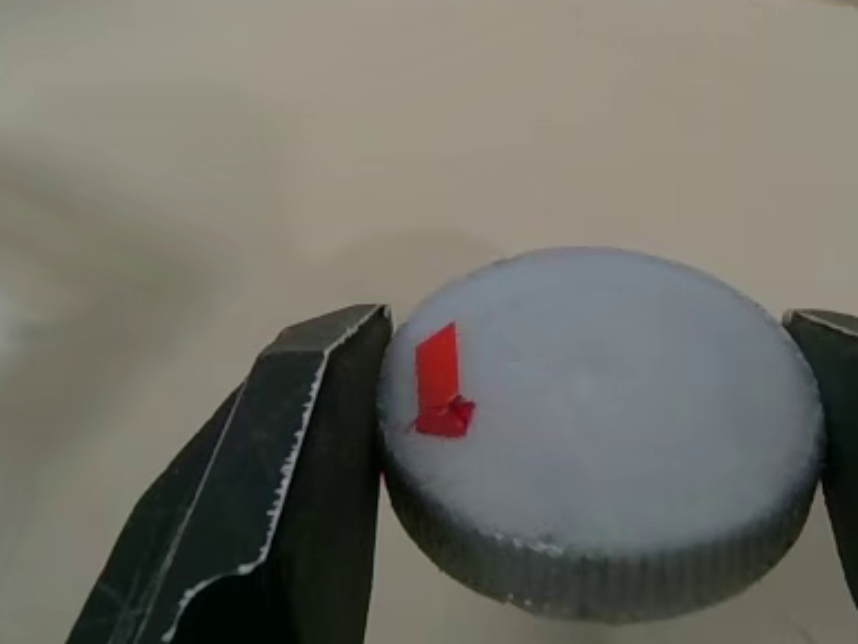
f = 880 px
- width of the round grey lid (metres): 0.043
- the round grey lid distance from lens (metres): 0.083
